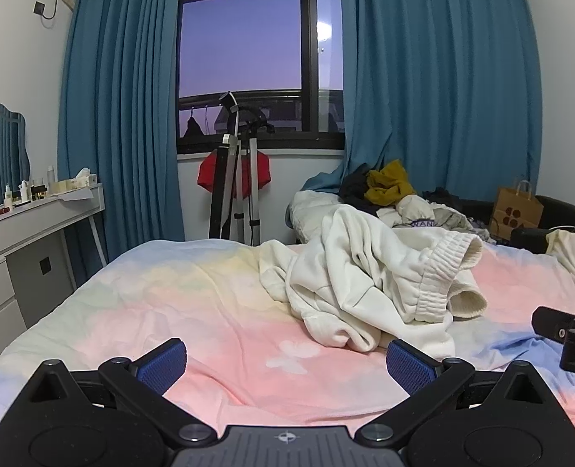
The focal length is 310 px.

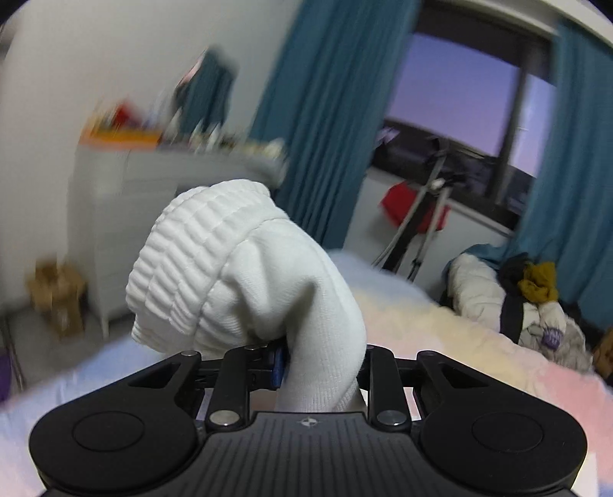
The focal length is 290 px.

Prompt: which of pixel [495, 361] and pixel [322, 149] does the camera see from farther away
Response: pixel [322, 149]

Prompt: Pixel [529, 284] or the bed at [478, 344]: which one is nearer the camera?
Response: bed at [478, 344]

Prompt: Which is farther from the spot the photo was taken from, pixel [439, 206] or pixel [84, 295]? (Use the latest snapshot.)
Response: pixel [439, 206]

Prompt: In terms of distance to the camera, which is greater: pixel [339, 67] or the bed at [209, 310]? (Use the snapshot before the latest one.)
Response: pixel [339, 67]

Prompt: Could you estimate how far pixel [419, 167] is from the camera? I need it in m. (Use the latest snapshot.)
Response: 1.70

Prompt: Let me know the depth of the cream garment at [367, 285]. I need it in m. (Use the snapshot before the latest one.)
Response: 0.44

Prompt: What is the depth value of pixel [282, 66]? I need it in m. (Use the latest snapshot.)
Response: 1.77

